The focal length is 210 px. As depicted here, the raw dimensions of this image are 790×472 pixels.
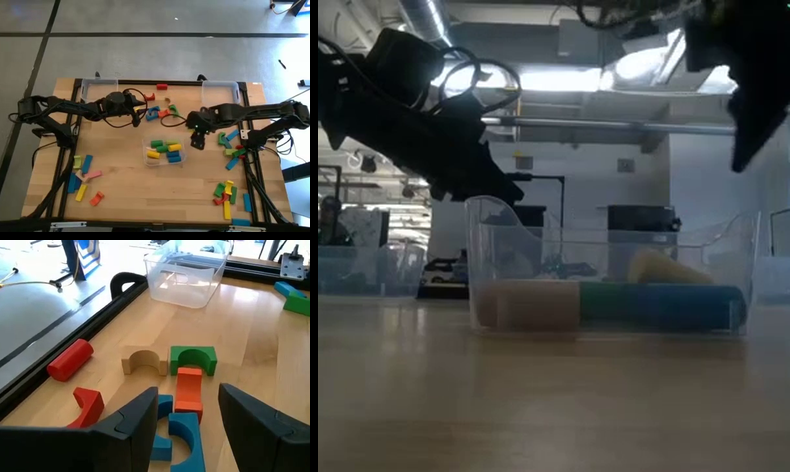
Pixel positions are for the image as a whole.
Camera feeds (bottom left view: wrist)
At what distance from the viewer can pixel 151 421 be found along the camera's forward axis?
8.3 cm

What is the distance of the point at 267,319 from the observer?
1.271 ft

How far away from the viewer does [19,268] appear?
9.581ft

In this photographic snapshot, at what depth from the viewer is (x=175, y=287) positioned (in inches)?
15.80

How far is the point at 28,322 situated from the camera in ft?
6.52

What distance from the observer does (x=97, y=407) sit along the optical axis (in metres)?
0.24

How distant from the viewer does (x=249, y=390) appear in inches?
10.59

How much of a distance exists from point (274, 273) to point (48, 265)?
3219 mm

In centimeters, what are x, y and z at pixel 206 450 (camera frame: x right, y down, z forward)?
(5.4, 9.9, 21.5)

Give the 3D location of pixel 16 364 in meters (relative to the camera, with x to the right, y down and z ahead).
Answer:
(-1.032, 0.061, 1.581)

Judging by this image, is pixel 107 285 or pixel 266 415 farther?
pixel 107 285

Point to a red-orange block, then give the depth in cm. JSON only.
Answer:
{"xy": [189, 387], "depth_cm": 25.3}

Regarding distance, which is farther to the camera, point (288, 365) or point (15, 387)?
point (288, 365)

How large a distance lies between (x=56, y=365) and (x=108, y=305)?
0.566 feet

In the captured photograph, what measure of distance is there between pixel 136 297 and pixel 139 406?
408mm

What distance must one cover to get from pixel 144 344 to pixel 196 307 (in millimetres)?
148

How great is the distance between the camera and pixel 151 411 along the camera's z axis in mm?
80
